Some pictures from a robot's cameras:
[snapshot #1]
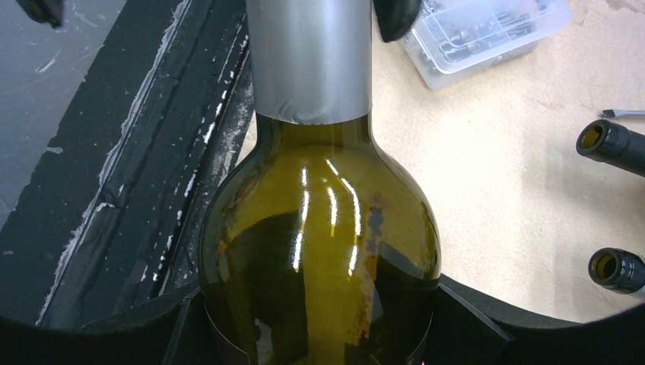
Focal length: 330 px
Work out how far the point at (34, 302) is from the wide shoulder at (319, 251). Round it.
Around 0.25 meters, point to point.
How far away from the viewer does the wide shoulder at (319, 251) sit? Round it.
I'd estimate 0.07 meters.
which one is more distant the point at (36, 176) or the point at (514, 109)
The point at (514, 109) is more distant.
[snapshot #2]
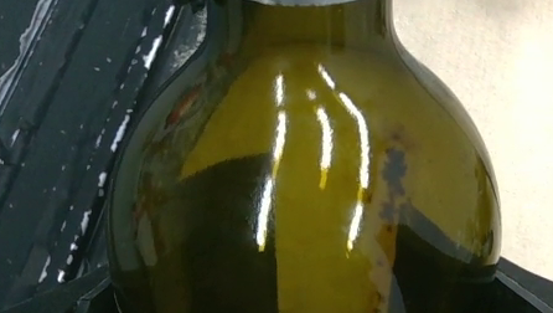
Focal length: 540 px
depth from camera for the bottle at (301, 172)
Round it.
I'd say 0.08 meters.
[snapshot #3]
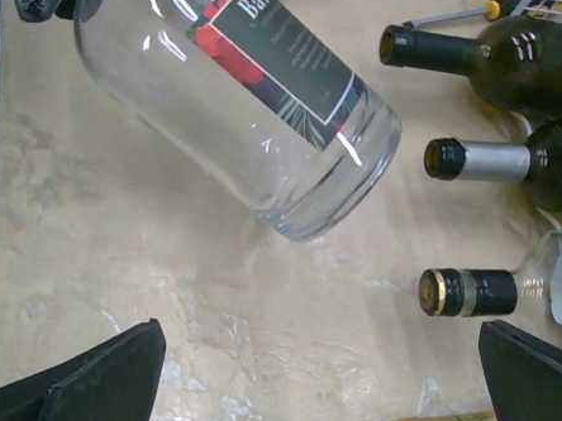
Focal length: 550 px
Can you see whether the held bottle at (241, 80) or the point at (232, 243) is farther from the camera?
The point at (232, 243) is further away.
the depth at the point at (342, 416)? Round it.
0.33 meters or so.
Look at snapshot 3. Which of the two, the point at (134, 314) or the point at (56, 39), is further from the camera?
Looks like the point at (56, 39).
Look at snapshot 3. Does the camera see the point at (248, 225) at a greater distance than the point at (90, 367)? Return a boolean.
true
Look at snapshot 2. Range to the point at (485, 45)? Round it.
Estimated at 0.28 meters.
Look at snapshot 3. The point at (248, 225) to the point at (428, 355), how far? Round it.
Straight line: 0.15 meters.
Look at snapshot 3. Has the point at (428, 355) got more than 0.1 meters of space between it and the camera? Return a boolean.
true
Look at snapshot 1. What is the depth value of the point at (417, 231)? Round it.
Around 0.09 meters.
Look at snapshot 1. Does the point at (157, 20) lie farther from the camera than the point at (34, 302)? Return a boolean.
true
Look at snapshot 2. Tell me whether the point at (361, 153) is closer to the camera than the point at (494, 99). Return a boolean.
true
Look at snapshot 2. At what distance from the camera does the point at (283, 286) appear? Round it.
The depth is 0.08 meters.
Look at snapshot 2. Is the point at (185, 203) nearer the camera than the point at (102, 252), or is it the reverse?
the point at (185, 203)
